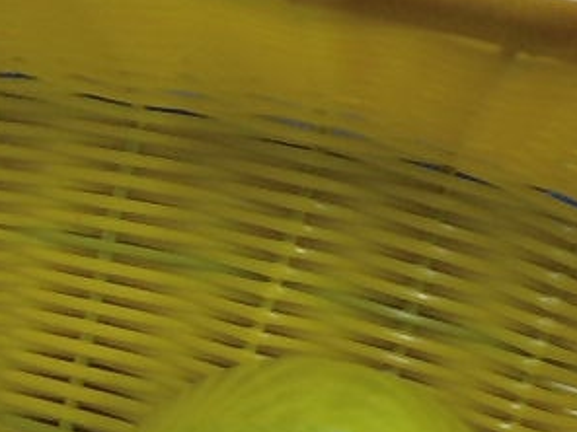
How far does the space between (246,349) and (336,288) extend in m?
0.03

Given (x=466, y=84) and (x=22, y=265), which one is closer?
(x=466, y=84)

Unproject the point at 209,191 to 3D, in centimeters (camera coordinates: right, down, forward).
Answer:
(-1.8, -0.6, 21.8)

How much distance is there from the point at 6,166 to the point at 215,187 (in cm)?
5.2

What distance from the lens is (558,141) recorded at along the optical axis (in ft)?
0.59

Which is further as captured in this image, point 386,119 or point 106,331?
point 106,331

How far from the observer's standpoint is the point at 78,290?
0.23 metres

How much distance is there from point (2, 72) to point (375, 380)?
0.12 metres

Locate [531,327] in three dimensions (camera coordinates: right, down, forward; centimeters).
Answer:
(5.6, 2.6, 20.2)

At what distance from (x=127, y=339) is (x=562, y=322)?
0.10 m

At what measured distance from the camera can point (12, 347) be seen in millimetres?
230

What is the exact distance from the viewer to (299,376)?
191 millimetres

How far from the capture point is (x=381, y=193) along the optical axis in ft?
0.69

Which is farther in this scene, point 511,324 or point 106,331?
point 106,331

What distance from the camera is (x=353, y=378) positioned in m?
0.20

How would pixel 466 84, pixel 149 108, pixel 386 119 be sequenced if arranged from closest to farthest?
1. pixel 466 84
2. pixel 386 119
3. pixel 149 108

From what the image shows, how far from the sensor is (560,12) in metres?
0.14

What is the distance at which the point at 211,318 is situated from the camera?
0.22 metres

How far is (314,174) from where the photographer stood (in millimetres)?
212

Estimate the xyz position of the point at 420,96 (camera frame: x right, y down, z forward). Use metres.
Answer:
(0.027, -0.024, 0.181)

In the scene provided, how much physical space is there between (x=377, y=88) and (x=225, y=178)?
49 mm

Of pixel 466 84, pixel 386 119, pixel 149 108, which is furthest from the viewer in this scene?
pixel 149 108

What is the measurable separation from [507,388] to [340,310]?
1.70 inches
